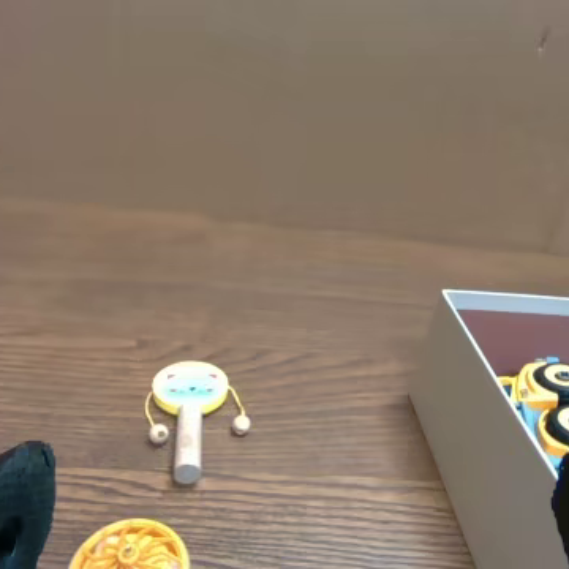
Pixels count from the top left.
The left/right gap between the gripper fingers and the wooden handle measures 0.073 metres to the left.
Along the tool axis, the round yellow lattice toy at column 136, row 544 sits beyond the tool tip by 0.082 metres.
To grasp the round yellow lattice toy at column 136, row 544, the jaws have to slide left.
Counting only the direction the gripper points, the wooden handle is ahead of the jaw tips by 0.174 metres.
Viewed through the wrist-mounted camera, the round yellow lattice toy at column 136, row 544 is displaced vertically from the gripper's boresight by 0.131 metres down.
